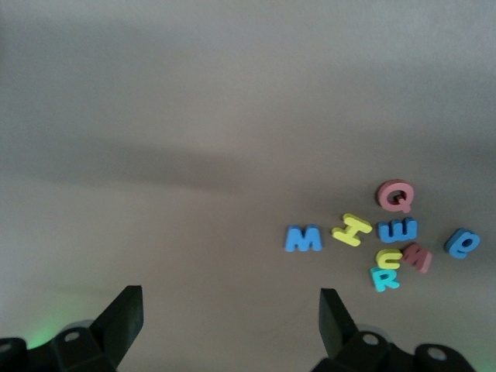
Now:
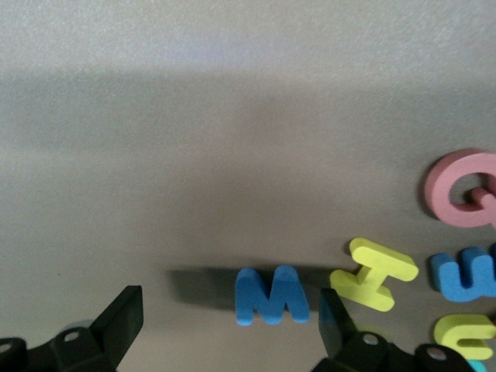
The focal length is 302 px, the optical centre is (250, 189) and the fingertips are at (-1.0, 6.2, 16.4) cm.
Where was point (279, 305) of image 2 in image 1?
[308, 242]
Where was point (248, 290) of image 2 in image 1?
[294, 235]
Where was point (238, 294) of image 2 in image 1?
[289, 237]
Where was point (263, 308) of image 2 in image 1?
[300, 243]
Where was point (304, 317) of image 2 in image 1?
[319, 248]
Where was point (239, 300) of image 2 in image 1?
[290, 240]
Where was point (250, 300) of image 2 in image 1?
[294, 240]
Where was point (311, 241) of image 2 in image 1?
[326, 214]
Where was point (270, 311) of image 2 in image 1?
[303, 245]
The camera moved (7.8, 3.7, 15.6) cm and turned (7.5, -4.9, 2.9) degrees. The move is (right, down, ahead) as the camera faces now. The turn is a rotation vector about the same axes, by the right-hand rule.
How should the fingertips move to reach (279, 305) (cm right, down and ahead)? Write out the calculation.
Same point in image 1: (308, 242)
Lens distortion: small
With the camera's turn undone = (308, 242) rotated by (-7.5, 4.9, -2.9) degrees = (341, 282)
Parallax in x = 341 - 279 = 62 px
Pixels from centre = 341 - 250 = 91 px
Depth = (focal length * move right - pixels from centre * move ahead) / parallax = (302 * 7.8 - 91 * 15.6) / 62 = (2355.6 - 1419.6) / 62 = 936 / 62 = 15.1 cm
Right of the camera = (x - centre x) * depth / focal length = (279 - 250) * 15.1 / 302 = 1.4 cm
Down from the camera = (y - centre y) * depth / focal length = (305 - 189) * 15.1 / 302 = 5.8 cm
Offset = (right, down, depth) - fingertips = (1.4, 5.8, 15.1) - (-1.0, 6.2, 16.4) = (2.4, -0.4, -1.3) cm
If I closed now, would that point be between the fingertips? maybe
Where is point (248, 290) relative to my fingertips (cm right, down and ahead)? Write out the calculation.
Same point in image 1: (294, 235)
Lens distortion: small
With the camera's turn undone = (294, 235) rotated by (-7.5, 4.9, -2.9) degrees = (326, 275)
Parallax in x = 326 - 248 = 78 px
Pixels from centre = 326 - 250 = 76 px
Depth = (focal length * move right - pixels from centre * move ahead) / parallax = (302 * 7.8 - 76 * 15.6) / 78 = (2355.6 - 1185.6) / 78 = 1170 / 78 = 15.0 cm
Right of the camera = (x - centre x) * depth / focal length = (248 - 250) * 15.0 / 302 = -0.1 cm
Down from the camera = (y - centre y) * depth / focal length = (290 - 189) * 15.0 / 302 = 5.0 cm
Offset = (right, down, depth) - fingertips = (-0.1, 5.0, 15.0) - (-1.0, 6.2, 16.4) = (0.9, -1.2, -1.4) cm
If I closed now, would that point be between the fingertips? maybe
